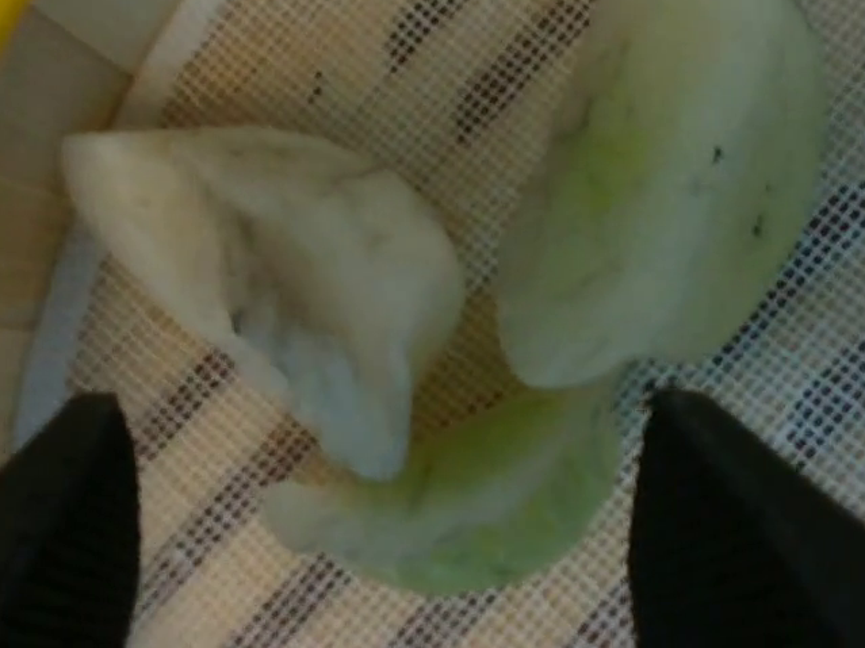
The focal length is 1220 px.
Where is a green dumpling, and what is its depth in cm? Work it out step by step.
Location: (474, 499)
Endpoints: (435, 434), (495, 588)
Span in the image = √((495 − 435)² + (588 − 434)²) = 165 px
Actual span ≈ 1.8 cm
Depth = focal length × actual span ÷ span in the image = 1220 × 1.8 ÷ 165 = 13.3 cm
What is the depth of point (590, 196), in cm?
13.4
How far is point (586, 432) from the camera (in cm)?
13.8
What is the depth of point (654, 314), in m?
0.130
